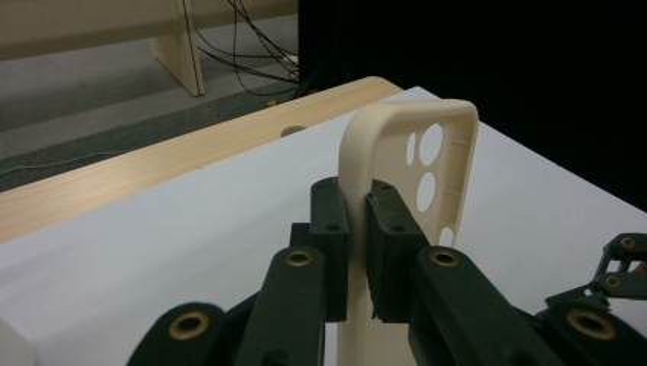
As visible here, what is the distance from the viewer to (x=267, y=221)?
0.333m

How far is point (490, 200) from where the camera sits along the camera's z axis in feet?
1.274

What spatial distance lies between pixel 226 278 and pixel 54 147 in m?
1.391

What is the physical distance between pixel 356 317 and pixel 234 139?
379 mm

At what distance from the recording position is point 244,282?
0.932 ft

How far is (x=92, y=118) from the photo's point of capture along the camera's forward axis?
4.641 feet

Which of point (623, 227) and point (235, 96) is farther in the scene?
point (235, 96)

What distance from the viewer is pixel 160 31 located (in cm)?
133.4

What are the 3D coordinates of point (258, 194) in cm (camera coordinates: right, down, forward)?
(-7.0, 1.2, 35.8)

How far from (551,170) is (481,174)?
107 millimetres

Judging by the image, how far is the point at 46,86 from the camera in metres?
1.548

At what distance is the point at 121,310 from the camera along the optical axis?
25.7 centimetres

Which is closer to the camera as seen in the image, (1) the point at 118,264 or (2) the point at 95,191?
(1) the point at 118,264

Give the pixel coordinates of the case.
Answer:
(415, 144)

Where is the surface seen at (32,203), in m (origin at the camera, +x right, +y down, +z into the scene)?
(-0.303, 0.022, 0.342)

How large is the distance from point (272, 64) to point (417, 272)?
1985 mm

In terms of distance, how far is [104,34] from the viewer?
3.973ft

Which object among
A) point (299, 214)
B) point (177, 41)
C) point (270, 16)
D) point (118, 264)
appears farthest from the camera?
point (270, 16)
